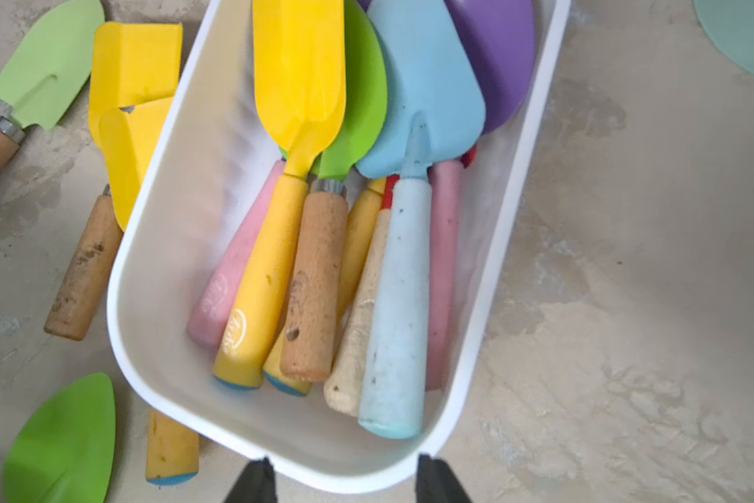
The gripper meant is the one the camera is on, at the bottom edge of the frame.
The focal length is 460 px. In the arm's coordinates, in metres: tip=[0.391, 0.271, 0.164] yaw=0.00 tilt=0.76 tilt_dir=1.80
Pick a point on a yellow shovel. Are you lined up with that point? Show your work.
Yellow shovel: at (298, 7)
Going straight down, the gripper lands at: (390, 437)
Offset right in the image: about -0.046 m
Offset up in the image: about 0.192 m
Image right, in the arm's axes = (cos(yaw), sin(yaw)) = (cos(0.00), sin(0.00)) = (1.000, 0.000)
Image up, in the arm's axes = (-sin(yaw), cos(yaw)) = (0.000, 1.000)
Move = offset right * image right + offset up * image up = -0.046 * (1.000, 0.000) + 0.192 * (0.000, 1.000) = (-0.046, 0.192) m
New position = tip + move = (0.391, 0.271) + (-0.046, 0.192) = (0.345, 0.463) m
Distance to move = sqrt((-0.046)^2 + 0.192^2) = 0.197 m
Lined up (within 0.02 m)? 0.197 >= 0.02, so no
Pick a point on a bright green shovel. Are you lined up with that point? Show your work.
Bright green shovel: at (62, 452)
Going straight down, the gripper lands at: (390, 437)
Offset right in the image: about -0.196 m
Offset up in the image: about -0.023 m
Image right, in the arm's axes = (cos(yaw), sin(yaw)) = (cos(0.00), sin(0.00)) = (1.000, 0.000)
Image up, in the arm's axes = (-sin(yaw), cos(yaw)) = (0.000, 1.000)
Move = offset right * image right + offset up * image up = -0.196 * (1.000, 0.000) + (-0.023) * (0.000, 1.000) = (-0.196, -0.023) m
New position = tip + move = (0.391, 0.271) + (-0.196, -0.023) = (0.195, 0.248) m
Distance to move = sqrt((-0.196)^2 + (-0.023)^2) = 0.197 m
Lined up (within 0.02 m)? 0.197 >= 0.02, so no
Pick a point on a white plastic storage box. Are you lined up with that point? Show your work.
White plastic storage box: at (217, 155)
Going straight down, the gripper lands at: (390, 437)
Offset right in the image: about -0.094 m
Offset up in the image: about 0.125 m
Image right, in the arm's axes = (cos(yaw), sin(yaw)) = (cos(0.00), sin(0.00)) = (1.000, 0.000)
Image up, in the arm's axes = (-sin(yaw), cos(yaw)) = (0.000, 1.000)
Move = offset right * image right + offset up * image up = -0.094 * (1.000, 0.000) + 0.125 * (0.000, 1.000) = (-0.094, 0.125) m
New position = tip + move = (0.391, 0.271) + (-0.094, 0.125) = (0.297, 0.396) m
Distance to move = sqrt((-0.094)^2 + 0.125^2) = 0.156 m
Lined up (within 0.02 m)? 0.156 >= 0.02, so no
